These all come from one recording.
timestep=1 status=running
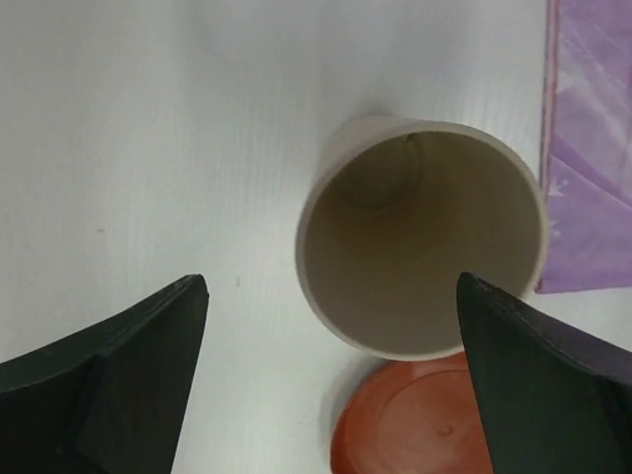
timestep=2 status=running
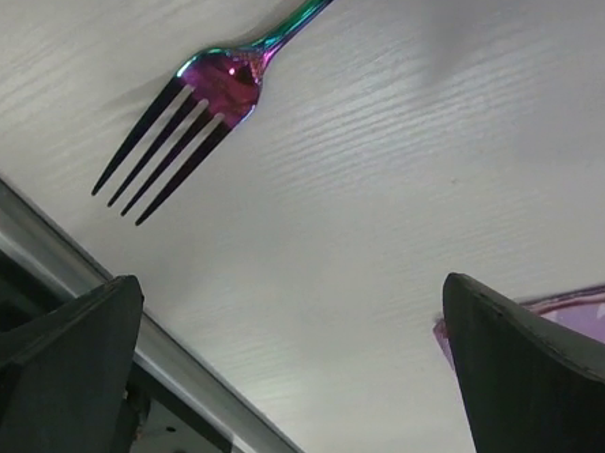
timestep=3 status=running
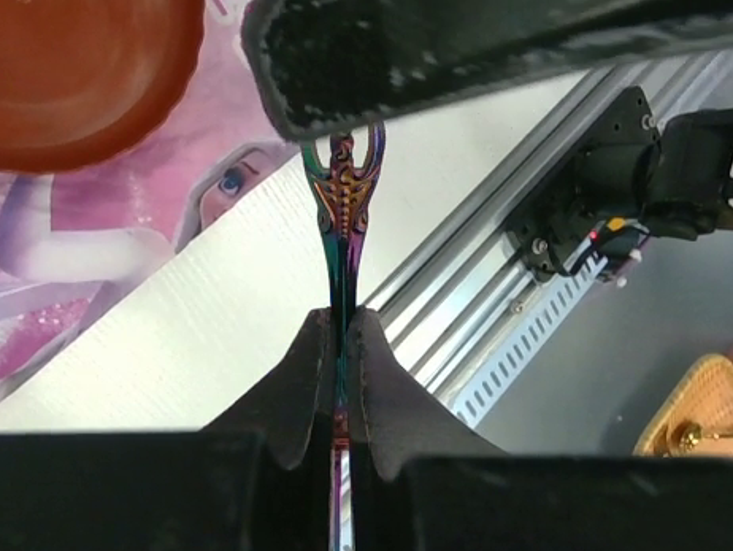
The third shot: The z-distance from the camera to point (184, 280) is 36.1 cm.
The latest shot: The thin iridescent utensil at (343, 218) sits 12.2 cm from the camera.
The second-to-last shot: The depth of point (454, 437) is 30.8 cm.
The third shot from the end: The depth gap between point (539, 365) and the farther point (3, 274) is 20.8 cm.
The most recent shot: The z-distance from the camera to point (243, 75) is 36.0 cm.
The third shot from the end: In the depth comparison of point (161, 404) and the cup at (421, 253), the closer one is point (161, 404).
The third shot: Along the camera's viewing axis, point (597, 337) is 59.0 cm out.
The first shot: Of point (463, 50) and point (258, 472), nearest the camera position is point (463, 50).
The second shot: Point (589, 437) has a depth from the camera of 7.7 cm.
